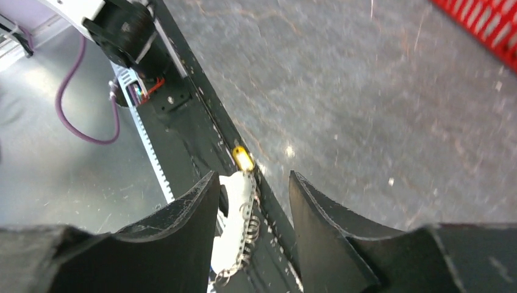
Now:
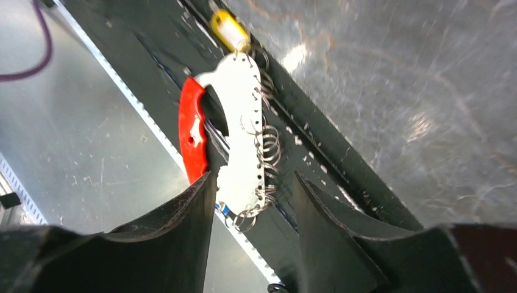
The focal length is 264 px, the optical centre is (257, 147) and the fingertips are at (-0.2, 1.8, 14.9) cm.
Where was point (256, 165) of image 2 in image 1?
[240, 240]
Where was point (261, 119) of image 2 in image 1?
[250, 212]
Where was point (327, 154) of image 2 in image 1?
[283, 243]
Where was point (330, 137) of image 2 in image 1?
[287, 232]
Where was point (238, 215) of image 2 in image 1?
[218, 274]
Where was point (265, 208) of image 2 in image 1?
[238, 271]
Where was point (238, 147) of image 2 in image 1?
[233, 226]
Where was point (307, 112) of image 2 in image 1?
[276, 214]
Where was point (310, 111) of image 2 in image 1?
[278, 214]
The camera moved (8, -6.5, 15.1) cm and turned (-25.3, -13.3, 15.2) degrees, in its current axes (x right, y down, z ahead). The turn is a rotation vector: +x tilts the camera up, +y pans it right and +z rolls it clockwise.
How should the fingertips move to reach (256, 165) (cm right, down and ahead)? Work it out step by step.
Same point in image 1: (240, 240)
Lens distortion: small
With the camera's turn undone = (240, 240) rotated by (25.3, 13.3, -15.2) degrees = (310, 114)
Shift in x = 310 - 256 = 54 px
Pixels from centre = 310 - 257 = 53 px
Depth = (focal length * move right - pixels from centre * move ahead) / shift = (264 * 8 - 53 * 15.1) / 54 = (2112 - 800.3) / 54 = 1311.7 / 54 = 24.3 cm
Right of the camera = (x - centre x) * depth / focal length = (256 - 257) * 24.3 / 264 = -0.1 cm
Down from the camera = (y - centre y) * depth / focal length = (165 - 147) * 24.3 / 264 = 1.7 cm
From the fingertips = (right, down, depth) - fingertips = (-0.1, 1.7, 24.3) - (-0.2, 1.8, 14.9) = (0.1, -0.1, 9.4) cm
Between the fingers? no
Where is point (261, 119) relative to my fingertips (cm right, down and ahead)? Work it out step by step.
Same point in image 1: (250, 212)
Lens distortion: small
With the camera's turn undone = (250, 212) rotated by (25.3, 13.3, -15.2) degrees = (314, 86)
Shift in x = 314 - 261 = 53 px
Pixels from centre = 314 - 257 = 57 px
Depth = (focal length * move right - pixels from centre * move ahead) / shift = (264 * 8 - 57 * 15.1) / 53 = (2112 - 860.7) / 53 = 1251.3 / 53 = 23.6 cm
Right of the camera = (x - centre x) * depth / focal length = (261 - 257) * 23.6 / 264 = 0.4 cm
Down from the camera = (y - centre y) * depth / focal length = (119 - 147) * 23.6 / 264 = -2.5 cm
From the fingertips = (right, down, depth) - fingertips = (0.4, -2.5, 23.6) - (-0.2, 1.8, 14.9) = (0.6, -4.3, 8.7) cm
Between the fingers? no
